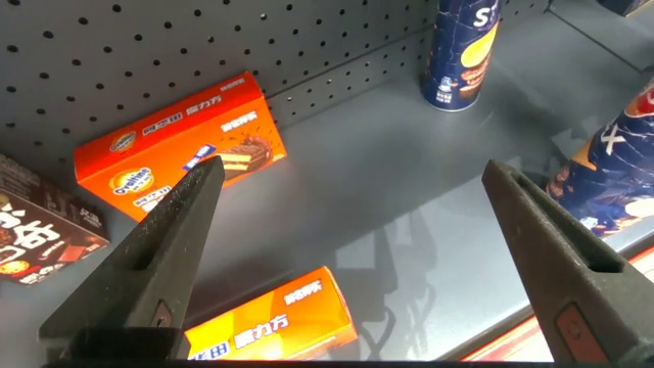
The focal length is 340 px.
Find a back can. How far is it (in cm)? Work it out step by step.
Location: (460, 51)
Edges: (431, 46), (488, 59)
Size in the image = sqrt((488 - 431)**2 + (59 - 46)**2) = 58 px
True size ~ 5.6 cm
Depth = focal length * true size / size in the image = 340 * 5.6 / 58 = 32.8 cm
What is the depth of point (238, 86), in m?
0.312
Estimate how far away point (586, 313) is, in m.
0.074
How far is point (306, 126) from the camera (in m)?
0.407
